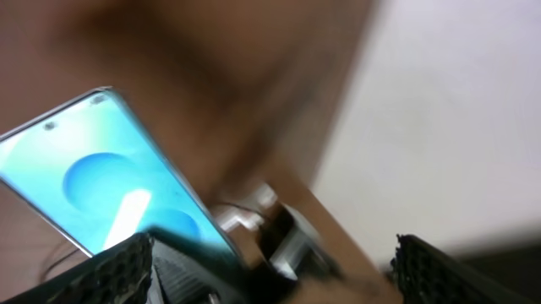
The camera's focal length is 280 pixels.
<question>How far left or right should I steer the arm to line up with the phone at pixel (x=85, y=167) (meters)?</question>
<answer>Roughly 0.097m left.</answer>
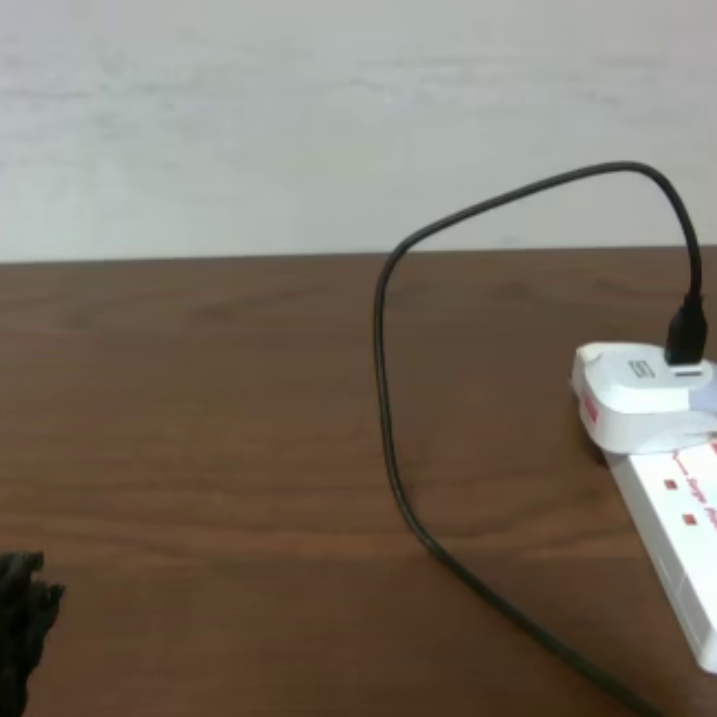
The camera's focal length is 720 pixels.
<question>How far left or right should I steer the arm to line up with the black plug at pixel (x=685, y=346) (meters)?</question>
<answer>Roughly 0.145m right.</answer>
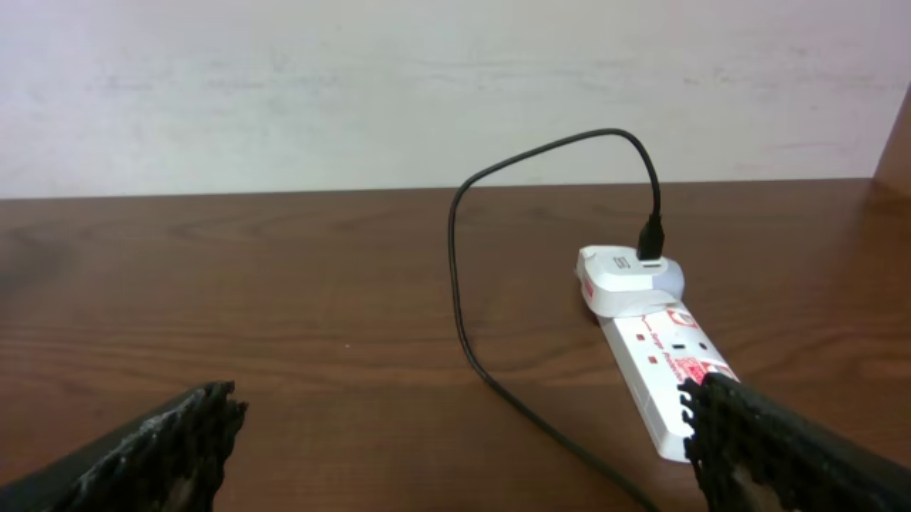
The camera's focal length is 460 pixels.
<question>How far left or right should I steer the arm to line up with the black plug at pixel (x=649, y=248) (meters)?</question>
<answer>Roughly 0.145m right.</answer>
